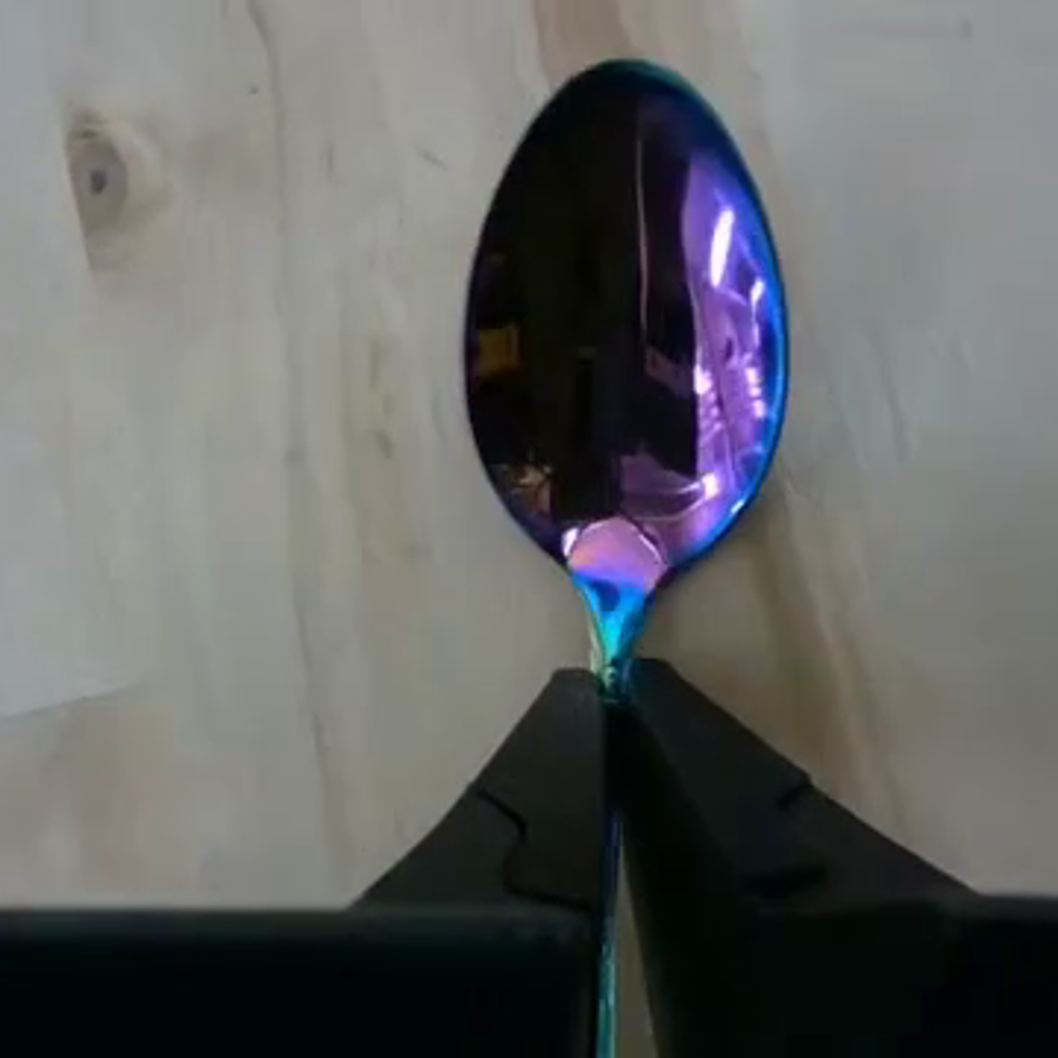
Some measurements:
Width across the spoon, please.
[1] 0.063 meters
[2] 0.036 meters
[3] 0.201 meters
[4] 0.113 meters
[2]

Need depth of the spoon from the camera.
[1] 0.225 meters
[2] 0.104 meters
[2]

Give an estimate of the overall length of the spoon.
[1] 0.108 meters
[2] 0.040 meters
[3] 0.066 meters
[3]

